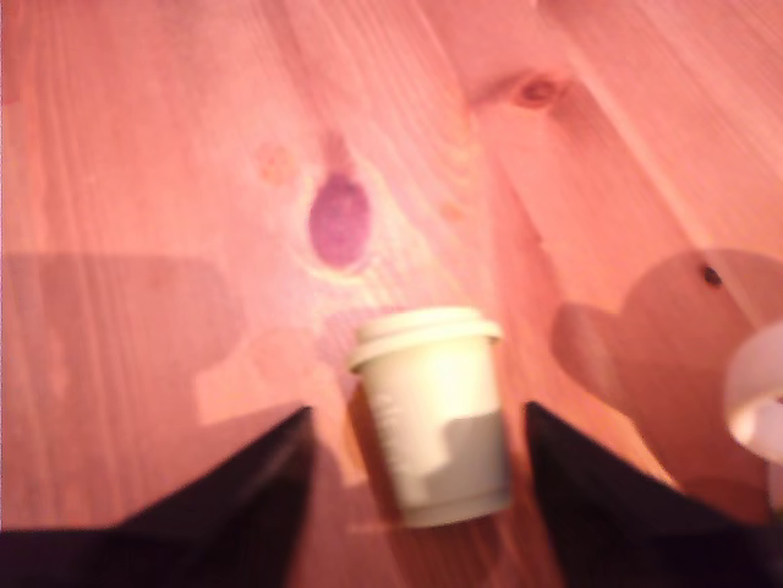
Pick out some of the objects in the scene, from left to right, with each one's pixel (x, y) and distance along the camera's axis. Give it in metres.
white cup with lid: [428, 375], 0.113 m
white plastic object: [754, 388], 0.104 m

